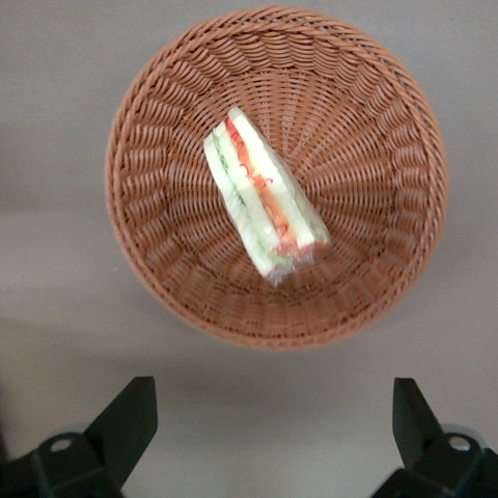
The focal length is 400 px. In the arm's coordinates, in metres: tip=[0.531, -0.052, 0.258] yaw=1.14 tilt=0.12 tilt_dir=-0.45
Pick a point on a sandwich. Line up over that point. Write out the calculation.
Sandwich: pixel (265, 196)
Spot straight below the gripper: (290, 273)
Error right in the picture ≈ -0.019 m
Error up in the picture ≈ 0.053 m
Picture right, in the arm's axes = (cos(yaw), sin(yaw)) = (cos(1.14), sin(1.14)) = (0.418, 0.909)
Picture up, in the arm's axes = (-sin(yaw), cos(yaw)) = (-0.909, 0.418)
Move = error right · picture right + error up · picture up = -0.019 · (0.418, 0.909) + 0.053 · (-0.909, 0.418) = (-0.056, 0.005) m
Goal = tip + move = (0.531, -0.052) + (-0.056, 0.005) = (0.475, -0.047) m
Distance to move = √((-0.056)² + 0.005²) = 0.056 m
Lined up before moving (within 0.02 m)? 0.056 ≥ 0.02, so no
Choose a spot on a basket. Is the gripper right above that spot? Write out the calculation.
Basket: pixel (362, 156)
Spot straight below the gripper: (290, 273)
Error right in the picture ≈ 0.065 m
Error up in the picture ≈ 0.077 m
Picture right, in the arm's axes = (cos(yaw), sin(yaw)) = (cos(1.14), sin(1.14)) = (0.418, 0.909)
Picture up, in the arm's axes = (-sin(yaw), cos(yaw)) = (-0.909, 0.418)
Move = error right · picture right + error up · picture up = 0.065 · (0.418, 0.909) + 0.077 · (-0.909, 0.418) = (-0.043, 0.091) m
Goal = tip + move = (0.531, -0.052) + (-0.043, 0.091) = (0.488, 0.039) m
Distance to move = √((-0.043)² + 0.091²) = 0.101 m
Lined up (within 0.02 m)? 0.101 ≥ 0.02, so no
